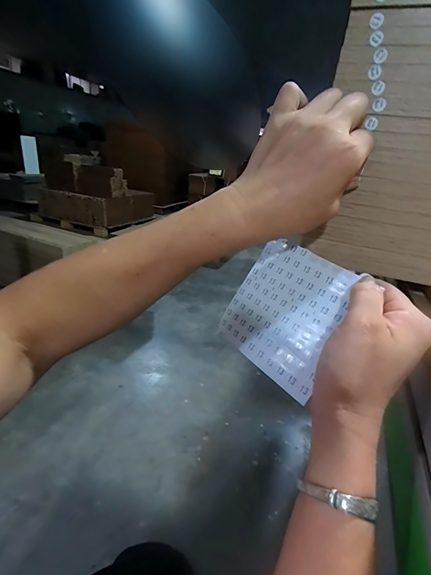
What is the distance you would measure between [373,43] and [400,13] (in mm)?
25

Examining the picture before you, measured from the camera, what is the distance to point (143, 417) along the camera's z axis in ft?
4.177

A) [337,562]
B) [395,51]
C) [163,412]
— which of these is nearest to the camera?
[337,562]

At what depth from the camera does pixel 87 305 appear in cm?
24.8

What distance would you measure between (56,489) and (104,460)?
168mm

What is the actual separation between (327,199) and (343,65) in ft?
0.427

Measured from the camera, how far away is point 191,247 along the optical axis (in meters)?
0.241

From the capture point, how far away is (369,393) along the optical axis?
19.0 centimetres

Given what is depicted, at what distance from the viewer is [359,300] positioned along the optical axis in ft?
0.687

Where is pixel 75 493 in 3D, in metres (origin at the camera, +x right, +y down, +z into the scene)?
(-0.411, 0.605, 0.924)

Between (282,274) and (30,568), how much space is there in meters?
1.043

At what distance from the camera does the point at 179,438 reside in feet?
3.914

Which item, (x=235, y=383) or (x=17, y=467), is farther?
(x=235, y=383)

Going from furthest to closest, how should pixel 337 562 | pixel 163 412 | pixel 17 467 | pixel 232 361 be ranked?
pixel 232 361 > pixel 163 412 > pixel 17 467 > pixel 337 562

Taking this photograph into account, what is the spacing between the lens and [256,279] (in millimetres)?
310

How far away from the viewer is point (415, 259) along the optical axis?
29.2cm

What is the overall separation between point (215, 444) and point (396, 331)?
112.7 cm

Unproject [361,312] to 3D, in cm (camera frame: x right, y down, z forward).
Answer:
(9.3, 1.6, 20.1)

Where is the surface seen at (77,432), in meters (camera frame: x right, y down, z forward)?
(-0.515, 0.540, 1.179)

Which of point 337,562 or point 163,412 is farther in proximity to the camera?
point 163,412

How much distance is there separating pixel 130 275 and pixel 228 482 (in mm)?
999

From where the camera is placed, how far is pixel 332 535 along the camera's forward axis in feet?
0.562
